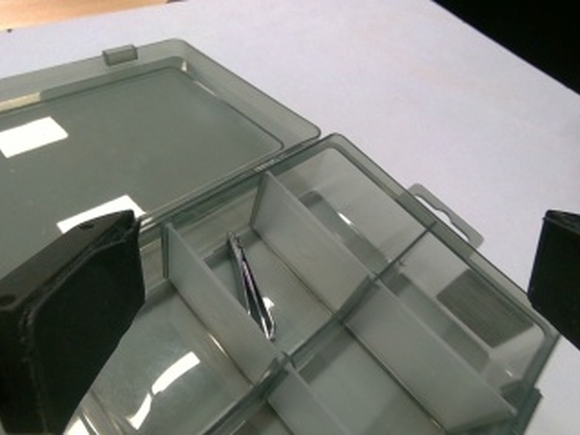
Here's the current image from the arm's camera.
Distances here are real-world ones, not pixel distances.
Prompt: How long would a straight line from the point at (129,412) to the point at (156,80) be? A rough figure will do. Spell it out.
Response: one hundred eighty-six millimetres

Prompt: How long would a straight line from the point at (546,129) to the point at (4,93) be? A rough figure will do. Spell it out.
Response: three hundred eighty-seven millimetres

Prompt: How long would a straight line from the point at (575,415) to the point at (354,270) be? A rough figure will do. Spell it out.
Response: one hundred thirty-one millimetres

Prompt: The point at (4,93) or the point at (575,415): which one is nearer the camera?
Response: the point at (575,415)

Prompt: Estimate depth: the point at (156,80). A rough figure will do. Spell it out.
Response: two hundred forty-two millimetres

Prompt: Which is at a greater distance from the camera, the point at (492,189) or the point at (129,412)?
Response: the point at (492,189)

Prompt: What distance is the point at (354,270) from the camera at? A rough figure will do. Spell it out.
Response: one hundred fifty-four millimetres

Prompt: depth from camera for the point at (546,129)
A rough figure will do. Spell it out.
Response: three hundred twenty-eight millimetres

